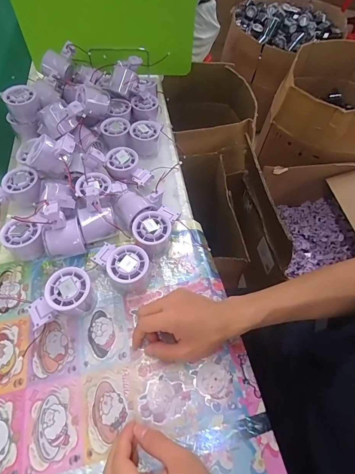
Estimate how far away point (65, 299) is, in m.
0.382
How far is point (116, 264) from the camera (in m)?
0.416
